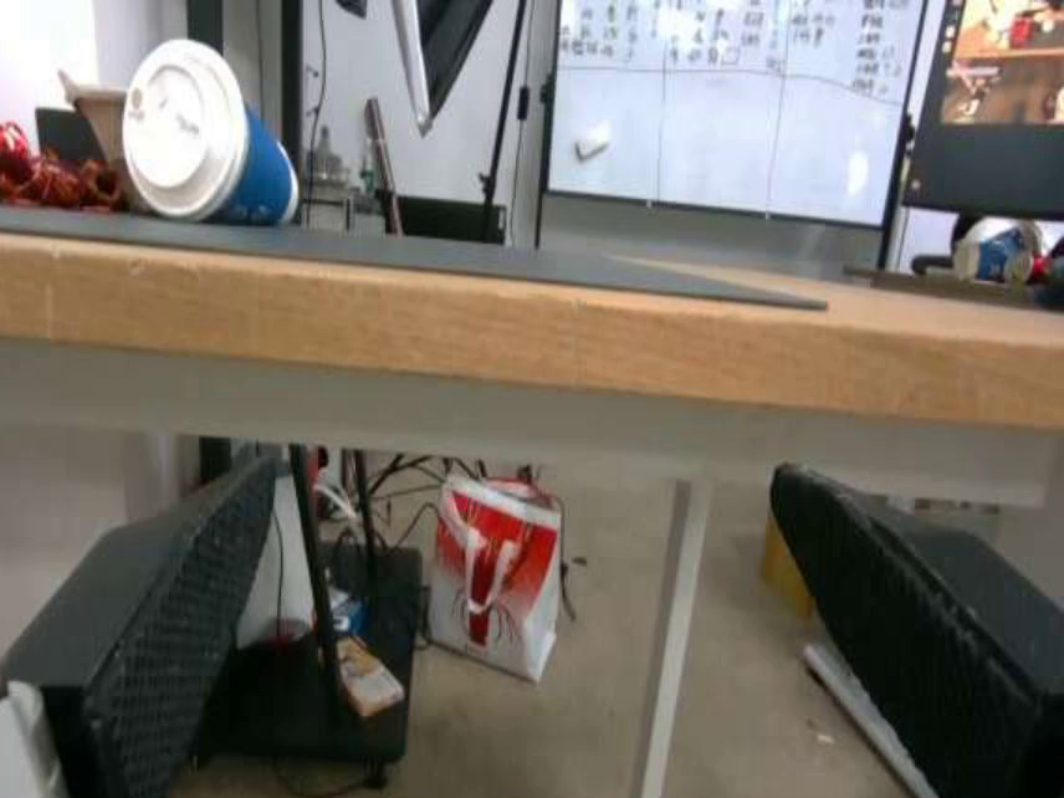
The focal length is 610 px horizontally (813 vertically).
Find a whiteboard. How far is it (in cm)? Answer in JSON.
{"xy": [760, 107], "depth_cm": 244.6}
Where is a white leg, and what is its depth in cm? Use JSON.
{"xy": [668, 648], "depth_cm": 84.1}
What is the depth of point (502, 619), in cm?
137.1
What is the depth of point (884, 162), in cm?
250.9
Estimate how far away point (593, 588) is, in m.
1.81
